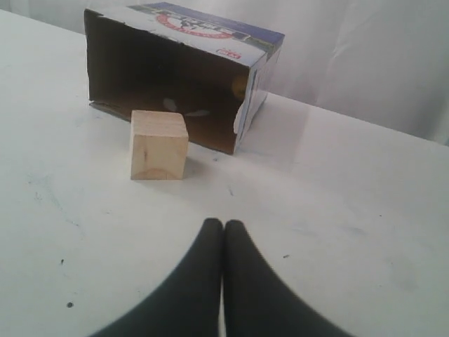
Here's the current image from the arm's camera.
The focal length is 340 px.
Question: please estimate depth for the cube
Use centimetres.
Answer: Approx. 38.0 cm

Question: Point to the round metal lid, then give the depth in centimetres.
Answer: No round metal lid in view

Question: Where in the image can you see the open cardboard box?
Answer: x=210, y=42

